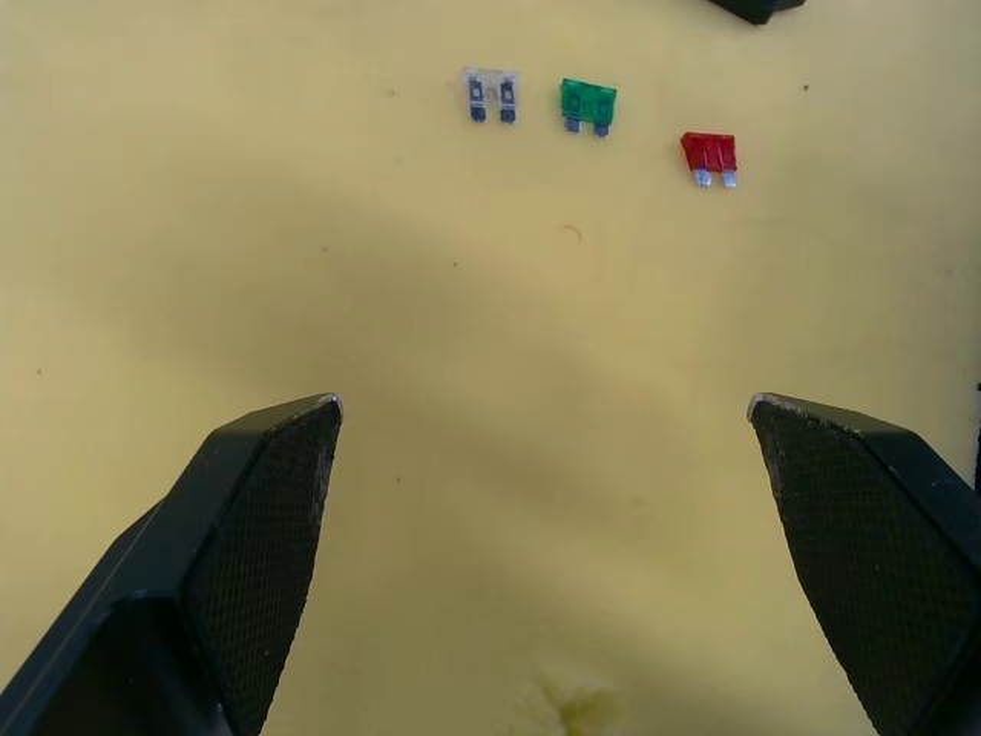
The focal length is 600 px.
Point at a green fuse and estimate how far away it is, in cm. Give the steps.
Pixel: (587, 103)
Edge pixels: (561, 104), (613, 112)
Size in the image = sqrt((613 - 561)^2 + (112 - 104)^2) = 53 px
True size: about 1.7 cm
Distance from the camera = focal length * true size / size in the image = 600 * 1.7 / 53 = 19.2 cm
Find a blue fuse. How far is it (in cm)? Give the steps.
Pixel: (488, 85)
Edge pixels: (468, 94), (516, 97)
Size in the image = sqrt((516 - 468)^2 + (97 - 94)^2) = 48 px
True size: about 1.5 cm
Distance from the camera = focal length * true size / size in the image = 600 * 1.5 / 48 = 18.8 cm
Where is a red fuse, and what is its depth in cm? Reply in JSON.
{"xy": [710, 152], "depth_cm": 19.5}
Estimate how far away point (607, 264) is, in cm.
17.7
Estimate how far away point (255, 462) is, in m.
0.070
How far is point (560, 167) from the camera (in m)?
0.190
